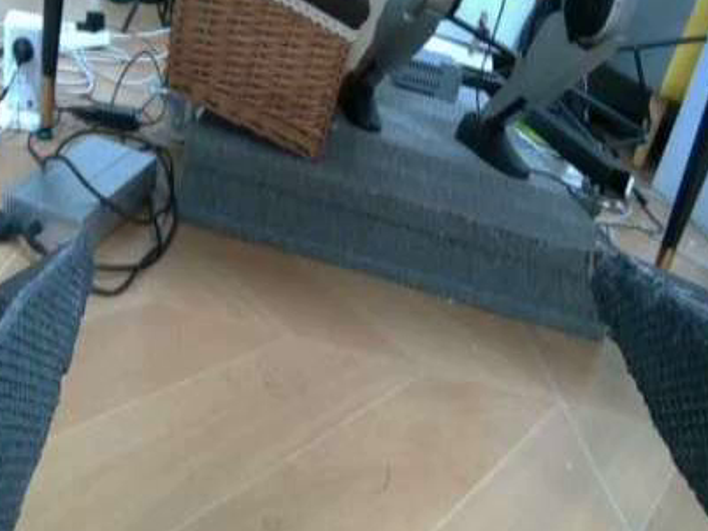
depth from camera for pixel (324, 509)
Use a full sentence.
In this image, the depth of pixel (324, 509) is roughly 58.4 centimeters.
